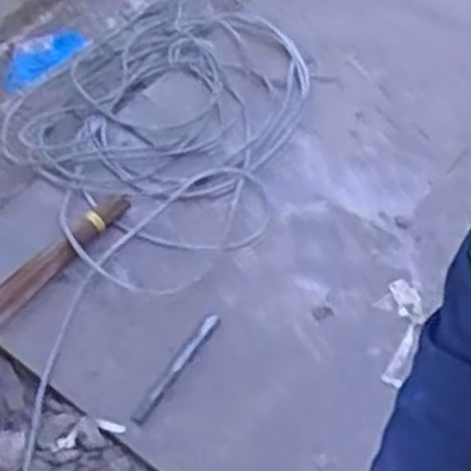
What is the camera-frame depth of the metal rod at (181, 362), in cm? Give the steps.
Edge pixels: (217, 315), (134, 422)
Physical size parallel to the image plane ~ 21.4 cm
Size in pixels = sqrt((217 - 134)**2 + (422 - 315)**2) = 135 px
Focal length ~ 950 px
Distance from the camera = focal length * physical size / size in pixels = 950 * 21.4 / 135 = 150.6 cm
